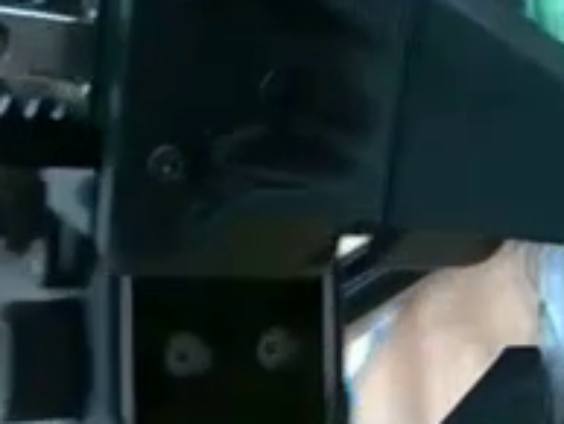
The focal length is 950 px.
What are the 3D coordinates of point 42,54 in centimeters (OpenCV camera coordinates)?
(-3.1, -2.1, 13.7)

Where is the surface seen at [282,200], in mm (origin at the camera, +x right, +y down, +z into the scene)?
(1, -2, 130)

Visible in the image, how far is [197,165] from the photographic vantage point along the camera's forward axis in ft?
0.437

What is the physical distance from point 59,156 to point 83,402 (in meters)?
0.052

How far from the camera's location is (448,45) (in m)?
0.107

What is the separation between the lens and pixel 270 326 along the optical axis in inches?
6.55

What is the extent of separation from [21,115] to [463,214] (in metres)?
0.067

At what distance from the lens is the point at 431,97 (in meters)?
0.109

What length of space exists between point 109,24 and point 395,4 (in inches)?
1.70

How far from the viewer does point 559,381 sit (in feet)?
0.306

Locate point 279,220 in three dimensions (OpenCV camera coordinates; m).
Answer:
(0.000, 0.001, 0.133)

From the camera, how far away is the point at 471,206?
4.20 inches

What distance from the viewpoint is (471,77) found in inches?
4.14

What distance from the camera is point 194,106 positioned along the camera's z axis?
131mm

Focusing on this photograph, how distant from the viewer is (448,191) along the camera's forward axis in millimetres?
109
